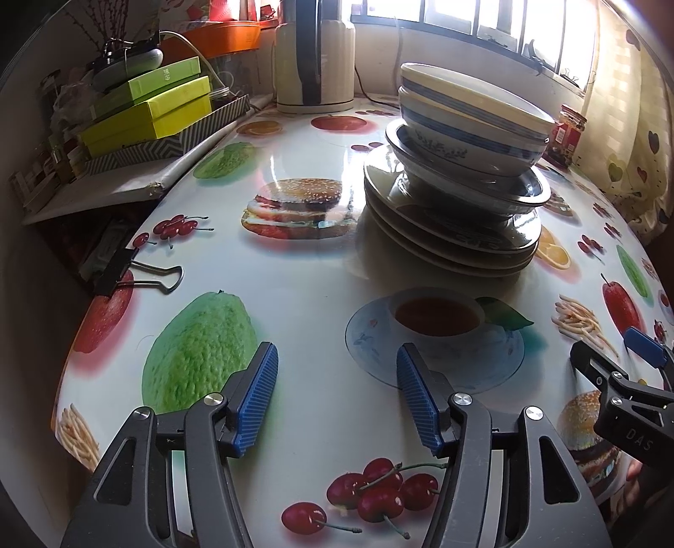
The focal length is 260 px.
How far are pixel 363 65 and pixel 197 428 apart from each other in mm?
717

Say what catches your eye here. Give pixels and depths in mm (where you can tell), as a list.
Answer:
- metal-rimmed dish (518, 189): 130 mm
- black binder clip (126, 274): 159 mm
- cream kettle (314, 55)

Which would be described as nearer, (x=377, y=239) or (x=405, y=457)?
(x=405, y=457)

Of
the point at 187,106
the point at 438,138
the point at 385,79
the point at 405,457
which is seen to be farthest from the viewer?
the point at 385,79

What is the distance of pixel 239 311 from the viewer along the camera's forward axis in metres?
0.14

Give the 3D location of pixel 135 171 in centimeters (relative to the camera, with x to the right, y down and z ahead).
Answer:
(-30.9, -17.2, 28.4)

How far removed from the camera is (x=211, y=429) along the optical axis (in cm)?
6.2

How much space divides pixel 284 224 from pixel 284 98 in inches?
13.01

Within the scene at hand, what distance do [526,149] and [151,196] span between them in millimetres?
369

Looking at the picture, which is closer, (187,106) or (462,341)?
(462,341)

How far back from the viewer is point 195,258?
16.7cm

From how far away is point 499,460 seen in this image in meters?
0.09

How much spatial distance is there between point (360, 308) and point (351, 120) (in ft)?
1.09

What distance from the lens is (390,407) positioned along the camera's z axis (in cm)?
11.0

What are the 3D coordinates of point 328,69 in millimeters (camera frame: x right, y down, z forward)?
(-10, -342, 311)

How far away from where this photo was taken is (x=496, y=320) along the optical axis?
0.14 m

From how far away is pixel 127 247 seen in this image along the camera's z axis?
0.586 feet

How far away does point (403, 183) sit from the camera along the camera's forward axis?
161 millimetres
